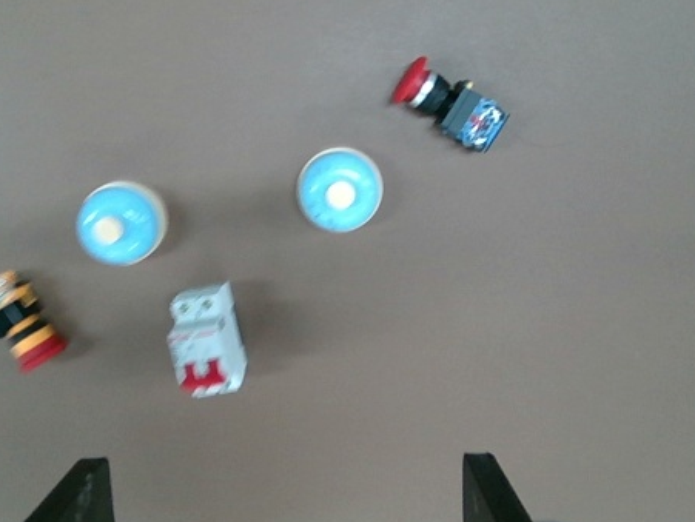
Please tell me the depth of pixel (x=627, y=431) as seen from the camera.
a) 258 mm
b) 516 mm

b) 516 mm

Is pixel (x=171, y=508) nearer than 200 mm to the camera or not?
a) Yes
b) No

b) No

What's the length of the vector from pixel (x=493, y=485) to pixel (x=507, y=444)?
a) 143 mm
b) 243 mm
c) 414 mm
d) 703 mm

c) 414 mm

